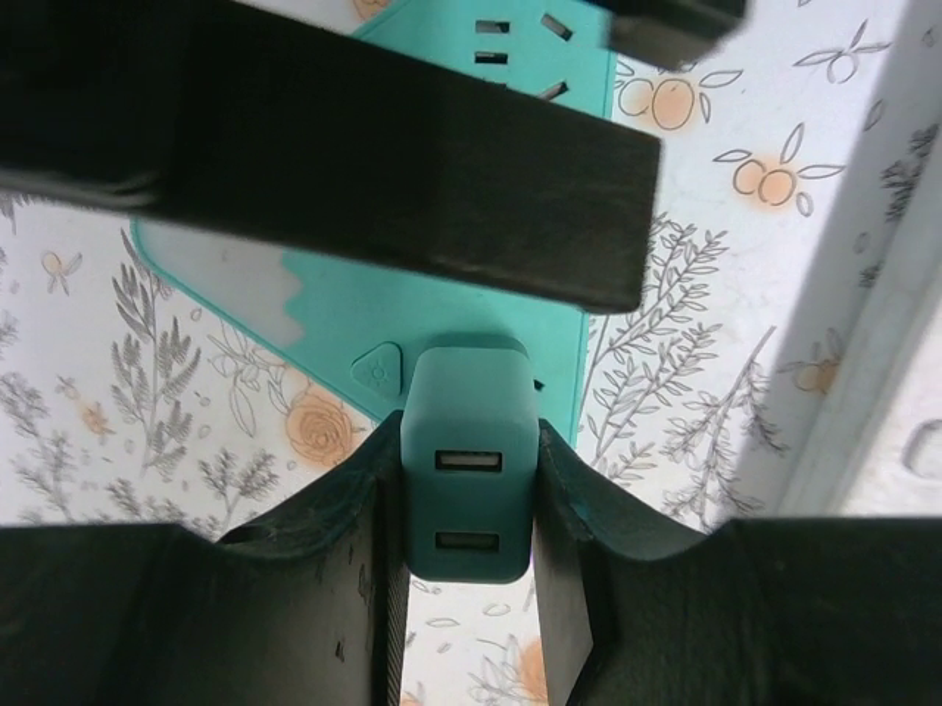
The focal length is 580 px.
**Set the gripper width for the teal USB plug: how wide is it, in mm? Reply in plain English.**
Close to 25mm.

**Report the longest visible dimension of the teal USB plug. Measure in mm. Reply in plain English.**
50mm or so.

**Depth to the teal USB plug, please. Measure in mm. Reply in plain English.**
It's 107mm away.

